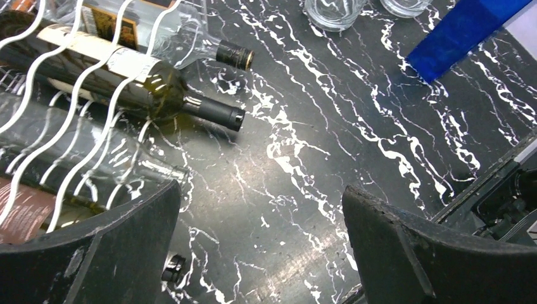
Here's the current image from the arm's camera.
The sideways correction needed to align the end effector with the white label @ [64, 87] is 9.1 inches left.
With respect to the gripper tips, the lateral displacement of the wine bottle @ [26, 223] is 8.3 inches left.
Along where the gripper points, the separation between its tips and the white label @ [64, 87] is 7.1 inches.
